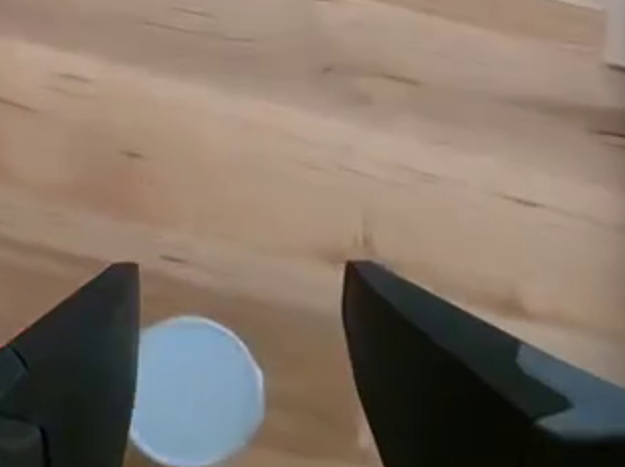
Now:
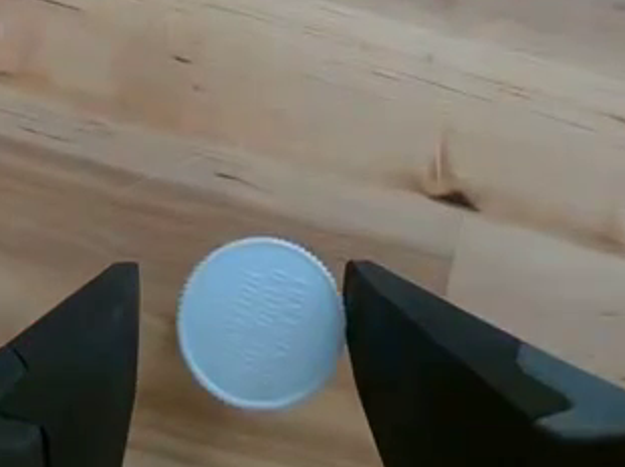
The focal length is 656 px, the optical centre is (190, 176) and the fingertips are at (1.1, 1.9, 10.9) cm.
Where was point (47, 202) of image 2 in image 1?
[9, 286]
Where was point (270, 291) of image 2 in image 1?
[199, 364]
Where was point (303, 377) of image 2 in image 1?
[231, 437]
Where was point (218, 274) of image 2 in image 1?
[154, 350]
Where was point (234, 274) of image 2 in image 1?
[168, 349]
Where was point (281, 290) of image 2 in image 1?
[209, 364]
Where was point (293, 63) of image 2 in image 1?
[230, 155]
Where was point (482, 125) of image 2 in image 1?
[398, 207]
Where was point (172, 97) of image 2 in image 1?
[123, 188]
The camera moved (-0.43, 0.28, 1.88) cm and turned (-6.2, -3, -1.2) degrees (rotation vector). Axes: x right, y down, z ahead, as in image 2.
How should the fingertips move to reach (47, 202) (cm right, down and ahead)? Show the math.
Same point in image 1: (9, 286)
Lens distortion: small
Without the rotation = (9, 286) rotated by (6.2, 3, 1.2) degrees = (46, 210)
Shift in y = 210 - 202 = 8 px, too small to triangulate
Estimated depth ≈ 15.8 cm
Right of the camera = (x - centre x) · depth / focal length = (47 - 190) · 15.8 / 656 = -3.4 cm
Down from the camera = (y - centre y) · depth / focal length = (202 - 176) · 15.8 / 656 = 0.6 cm
From the fingertips = (right, down, depth) - fingertips = (-3.4, 0.6, 15.8) - (1.1, 1.9, 10.9) = (-4.5, -1.3, 4.9) cm
Between the fingers? no
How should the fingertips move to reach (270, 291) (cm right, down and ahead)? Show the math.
Same point in image 1: (199, 364)
Lens distortion: small
Without the rotation = (199, 364) rotated by (6.2, 3, 1.2) degrees = (230, 290)
Shift in x = 230 - 270 = -40 px
Pixels from centre = 230 - 190 = 40 px
Depth = (focal length · move right - pixels from centre · move ahead) / shift = (656 · (-0.43) - 40 · 1.88) / (-40) = (-282.08 - 75.2) / (-40) = -357.28 / (-40) = 8.9 cm
Right of the camera = (x - centre x) · depth / focal length = (270 - 190) · 8.9 / 656 = 1.1 cm
Down from the camera = (y - centre y) · depth / focal length = (291 - 176) · 8.9 / 656 = 1.6 cm
From the fingertips = (right, down, depth) - fingertips = (1.1, 1.6, 8.9) - (1.1, 1.9, 10.9) = (0.0, -0.3, -2.0) cm
Between the fingers? yes
